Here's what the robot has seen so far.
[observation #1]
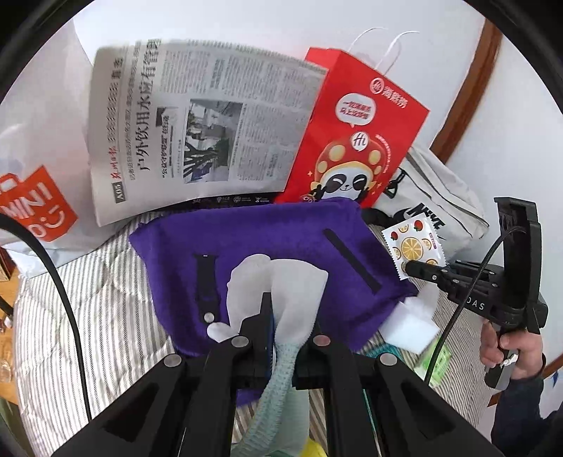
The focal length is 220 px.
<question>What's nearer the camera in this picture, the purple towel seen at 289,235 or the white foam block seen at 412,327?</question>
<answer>The white foam block.</answer>
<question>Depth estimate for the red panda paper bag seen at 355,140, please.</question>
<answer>0.297 m.</answer>
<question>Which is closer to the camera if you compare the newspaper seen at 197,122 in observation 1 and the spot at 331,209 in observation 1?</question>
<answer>The newspaper seen at 197,122 in observation 1.</answer>
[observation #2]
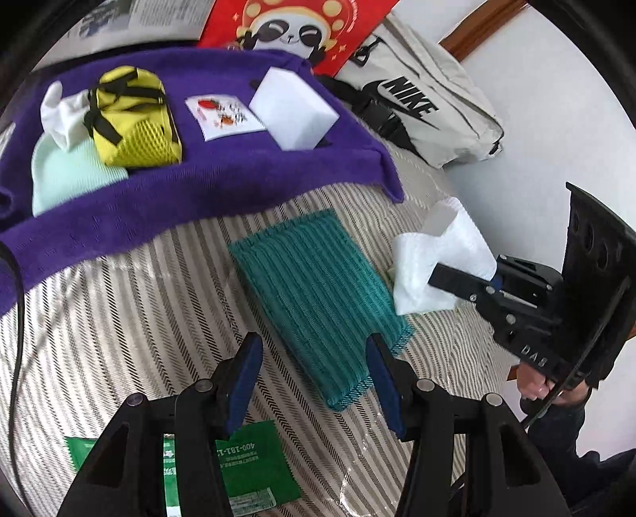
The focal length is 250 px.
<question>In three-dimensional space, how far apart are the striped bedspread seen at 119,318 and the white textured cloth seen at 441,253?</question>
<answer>0.198 m.</answer>
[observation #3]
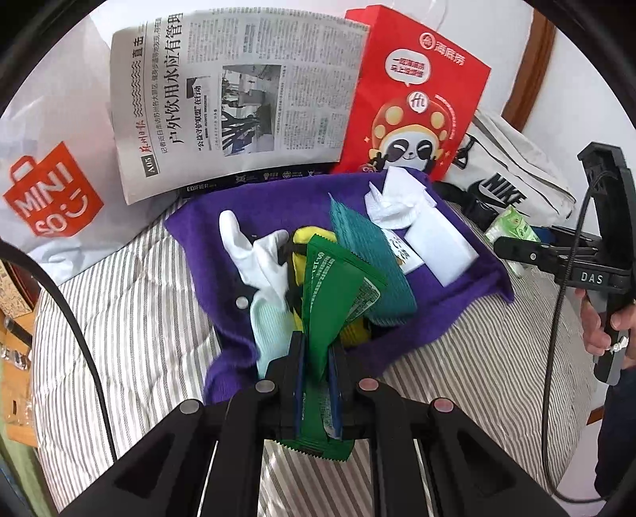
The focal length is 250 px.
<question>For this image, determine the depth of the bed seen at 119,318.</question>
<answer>0.176 m.</answer>
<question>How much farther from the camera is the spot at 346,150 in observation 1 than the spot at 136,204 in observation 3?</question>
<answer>0.101 m.</answer>
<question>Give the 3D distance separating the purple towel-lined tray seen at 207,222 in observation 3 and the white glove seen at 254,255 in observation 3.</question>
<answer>0.076 m.</answer>
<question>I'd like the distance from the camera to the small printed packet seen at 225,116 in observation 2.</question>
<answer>0.172 m.</answer>
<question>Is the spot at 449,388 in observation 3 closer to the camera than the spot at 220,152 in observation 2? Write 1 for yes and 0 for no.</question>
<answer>0</answer>
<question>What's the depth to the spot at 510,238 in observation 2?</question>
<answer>0.483 m.</answer>
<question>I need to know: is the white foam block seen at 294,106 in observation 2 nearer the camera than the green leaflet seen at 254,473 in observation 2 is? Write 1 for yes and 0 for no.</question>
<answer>0</answer>
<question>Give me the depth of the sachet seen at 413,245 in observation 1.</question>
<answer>0.209 m.</answer>
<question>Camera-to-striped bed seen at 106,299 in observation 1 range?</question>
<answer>0.183 m.</answer>
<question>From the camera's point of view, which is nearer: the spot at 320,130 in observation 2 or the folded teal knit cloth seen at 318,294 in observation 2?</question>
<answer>The folded teal knit cloth seen at 318,294 in observation 2.</answer>
